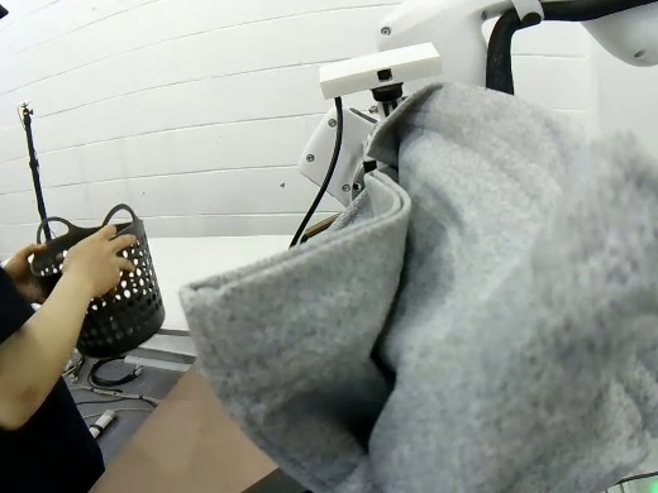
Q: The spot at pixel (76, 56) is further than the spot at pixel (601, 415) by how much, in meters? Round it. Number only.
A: 1.7
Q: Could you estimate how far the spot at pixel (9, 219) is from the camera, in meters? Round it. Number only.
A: 2.2
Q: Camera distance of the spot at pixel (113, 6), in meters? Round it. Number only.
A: 1.7
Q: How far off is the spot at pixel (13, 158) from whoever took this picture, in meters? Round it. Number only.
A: 2.1
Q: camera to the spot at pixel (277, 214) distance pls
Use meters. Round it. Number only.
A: 1.8
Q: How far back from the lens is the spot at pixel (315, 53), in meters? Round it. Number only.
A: 1.6
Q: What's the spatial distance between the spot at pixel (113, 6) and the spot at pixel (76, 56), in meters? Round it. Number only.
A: 0.3
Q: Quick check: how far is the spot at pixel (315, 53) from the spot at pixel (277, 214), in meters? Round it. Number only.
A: 0.6
